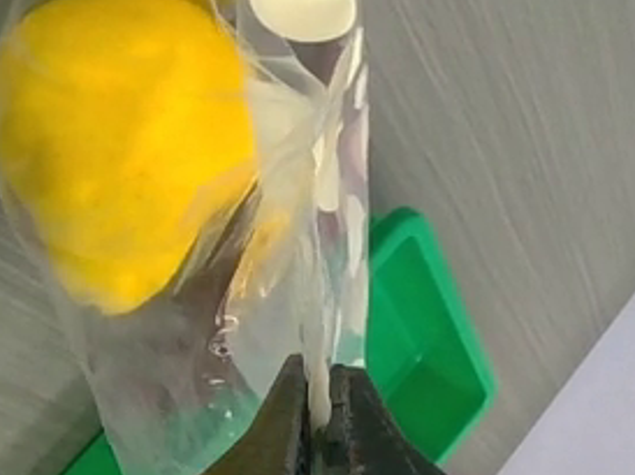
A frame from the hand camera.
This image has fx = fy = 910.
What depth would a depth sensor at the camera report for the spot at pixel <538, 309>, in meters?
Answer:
0.782 m
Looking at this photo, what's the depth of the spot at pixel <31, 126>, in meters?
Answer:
0.223 m
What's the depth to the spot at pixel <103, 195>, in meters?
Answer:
0.217 m
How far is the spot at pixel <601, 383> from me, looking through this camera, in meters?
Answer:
0.959 m
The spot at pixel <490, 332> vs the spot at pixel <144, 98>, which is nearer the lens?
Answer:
the spot at pixel <144, 98>
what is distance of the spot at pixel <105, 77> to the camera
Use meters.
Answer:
0.217 m
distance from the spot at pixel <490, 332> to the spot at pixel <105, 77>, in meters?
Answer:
0.559 m
